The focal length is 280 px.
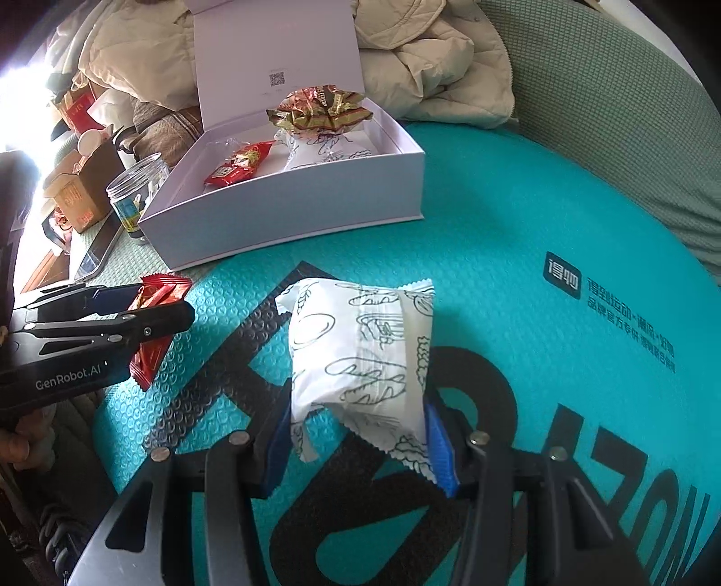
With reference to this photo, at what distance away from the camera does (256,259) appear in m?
0.202

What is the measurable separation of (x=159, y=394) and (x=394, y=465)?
154mm

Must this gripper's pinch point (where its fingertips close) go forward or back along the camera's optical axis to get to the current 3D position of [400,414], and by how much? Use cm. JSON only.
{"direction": "back", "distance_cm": 3.2}

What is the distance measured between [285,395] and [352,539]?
0.085m

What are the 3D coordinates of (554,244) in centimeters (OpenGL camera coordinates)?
(17.7, 6.1, -19.9)

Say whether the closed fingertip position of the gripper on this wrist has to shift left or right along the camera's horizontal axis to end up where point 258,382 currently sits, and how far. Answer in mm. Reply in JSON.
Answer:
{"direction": "left", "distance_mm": 59}

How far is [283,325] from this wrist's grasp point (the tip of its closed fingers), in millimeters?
70

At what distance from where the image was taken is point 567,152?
30.8cm

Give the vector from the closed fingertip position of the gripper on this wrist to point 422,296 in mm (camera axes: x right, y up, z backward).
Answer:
(30, 44, -2)

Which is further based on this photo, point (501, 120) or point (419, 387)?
point (501, 120)

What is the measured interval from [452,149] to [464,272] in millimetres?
208

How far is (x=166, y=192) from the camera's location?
20.6 centimetres

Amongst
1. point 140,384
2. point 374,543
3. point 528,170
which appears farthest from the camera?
point 528,170

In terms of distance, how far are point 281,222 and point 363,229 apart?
64 mm

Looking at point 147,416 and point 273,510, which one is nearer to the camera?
point 273,510

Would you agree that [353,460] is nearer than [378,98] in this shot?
Yes

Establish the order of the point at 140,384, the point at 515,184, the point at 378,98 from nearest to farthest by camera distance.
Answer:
the point at 140,384
the point at 515,184
the point at 378,98

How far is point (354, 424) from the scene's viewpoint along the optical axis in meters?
0.109

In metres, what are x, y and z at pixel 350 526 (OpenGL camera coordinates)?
(-0.003, -0.107, -0.108)

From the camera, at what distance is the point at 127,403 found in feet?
0.460

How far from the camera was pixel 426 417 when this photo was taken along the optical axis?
0.326 feet

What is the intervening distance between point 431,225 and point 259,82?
0.302m

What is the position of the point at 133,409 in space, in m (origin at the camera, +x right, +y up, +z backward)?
(-0.157, -0.068, -0.138)

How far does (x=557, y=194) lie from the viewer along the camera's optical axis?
0.242m

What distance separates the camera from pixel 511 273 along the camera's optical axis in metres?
0.184

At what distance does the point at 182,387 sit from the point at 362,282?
0.140 meters

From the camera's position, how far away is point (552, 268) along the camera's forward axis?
18.5cm
